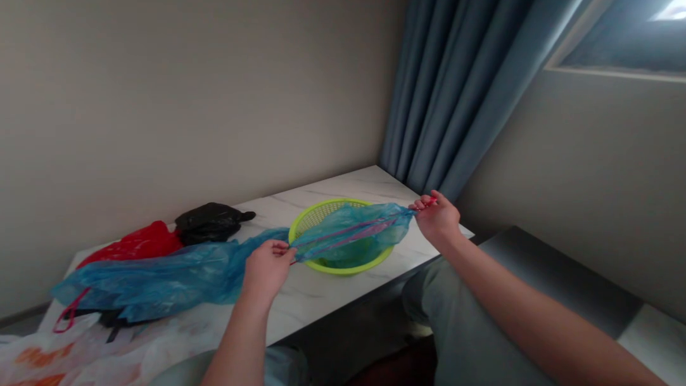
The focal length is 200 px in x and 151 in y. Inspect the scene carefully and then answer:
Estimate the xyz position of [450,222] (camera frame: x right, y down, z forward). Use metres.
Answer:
(0.197, 0.071, 0.360)

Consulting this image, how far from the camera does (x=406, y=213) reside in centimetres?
41.8

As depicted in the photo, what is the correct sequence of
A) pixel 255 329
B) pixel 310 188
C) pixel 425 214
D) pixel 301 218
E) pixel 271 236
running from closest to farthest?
pixel 255 329, pixel 425 214, pixel 301 218, pixel 271 236, pixel 310 188

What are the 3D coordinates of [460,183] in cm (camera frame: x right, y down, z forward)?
(42.0, -4.5, 69.6)

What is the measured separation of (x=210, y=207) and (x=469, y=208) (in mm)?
923

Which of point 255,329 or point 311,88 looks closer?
point 255,329

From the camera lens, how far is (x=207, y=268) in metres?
0.57

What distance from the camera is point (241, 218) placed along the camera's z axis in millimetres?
707

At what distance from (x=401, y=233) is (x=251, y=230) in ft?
1.84

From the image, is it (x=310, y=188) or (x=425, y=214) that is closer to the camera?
(x=425, y=214)

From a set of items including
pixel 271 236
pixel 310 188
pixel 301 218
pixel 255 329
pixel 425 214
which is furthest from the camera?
pixel 310 188

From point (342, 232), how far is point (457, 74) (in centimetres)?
57.3

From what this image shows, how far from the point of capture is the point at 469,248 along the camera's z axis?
33.5 centimetres

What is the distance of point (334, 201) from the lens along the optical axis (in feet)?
1.81

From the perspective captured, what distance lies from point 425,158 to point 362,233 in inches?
20.11

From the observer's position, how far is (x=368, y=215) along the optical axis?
488mm

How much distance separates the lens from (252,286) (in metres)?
0.31

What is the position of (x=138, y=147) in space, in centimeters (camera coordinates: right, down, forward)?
(-76.9, -22.4, 76.7)

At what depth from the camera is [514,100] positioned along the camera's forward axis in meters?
0.43

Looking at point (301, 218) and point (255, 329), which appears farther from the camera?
point (301, 218)

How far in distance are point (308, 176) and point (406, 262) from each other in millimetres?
549

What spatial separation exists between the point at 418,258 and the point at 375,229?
0.33m

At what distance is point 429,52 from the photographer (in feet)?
1.57
